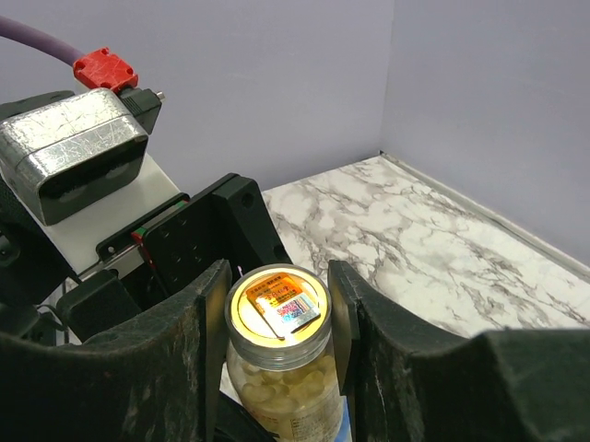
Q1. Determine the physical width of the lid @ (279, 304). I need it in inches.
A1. Roughly 1.5 inches

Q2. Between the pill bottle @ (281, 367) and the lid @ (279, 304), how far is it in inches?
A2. Roughly 0.9 inches

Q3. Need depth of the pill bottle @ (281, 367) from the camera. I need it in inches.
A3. Roughly 5.0 inches

